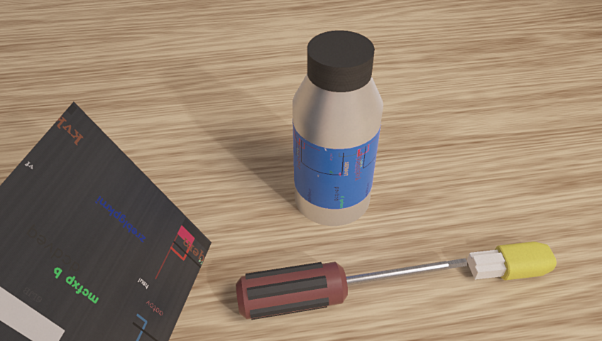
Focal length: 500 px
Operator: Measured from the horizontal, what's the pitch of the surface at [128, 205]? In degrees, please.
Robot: approximately 60°
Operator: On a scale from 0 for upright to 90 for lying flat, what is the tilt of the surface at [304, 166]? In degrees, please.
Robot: approximately 0°
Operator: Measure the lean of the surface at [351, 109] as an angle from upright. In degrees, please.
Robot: approximately 25°
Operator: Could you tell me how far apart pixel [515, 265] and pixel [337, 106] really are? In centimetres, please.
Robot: approximately 11.9 centimeters
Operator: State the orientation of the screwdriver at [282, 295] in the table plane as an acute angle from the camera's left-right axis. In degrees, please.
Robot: approximately 10°
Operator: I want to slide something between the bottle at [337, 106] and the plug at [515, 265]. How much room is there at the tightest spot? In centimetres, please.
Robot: approximately 6.0 centimeters
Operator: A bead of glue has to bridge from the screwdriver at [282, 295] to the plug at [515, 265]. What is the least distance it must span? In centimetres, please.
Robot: approximately 0.4 centimeters
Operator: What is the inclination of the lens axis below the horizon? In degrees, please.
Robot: approximately 46°
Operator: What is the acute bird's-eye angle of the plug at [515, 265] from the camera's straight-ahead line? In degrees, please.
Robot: approximately 83°
